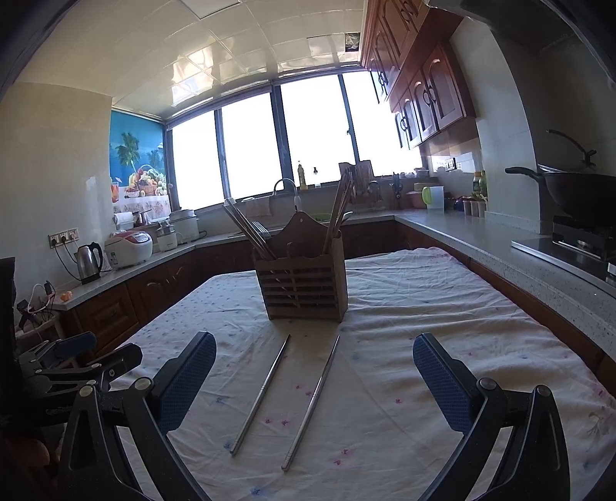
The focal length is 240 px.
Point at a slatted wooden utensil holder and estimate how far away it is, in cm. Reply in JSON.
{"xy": [298, 288], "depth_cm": 40.0}
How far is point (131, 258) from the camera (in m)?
1.120
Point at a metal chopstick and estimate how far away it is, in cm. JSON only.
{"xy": [285, 466], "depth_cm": 14.4}
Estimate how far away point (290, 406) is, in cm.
22.2
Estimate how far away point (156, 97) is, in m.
1.490
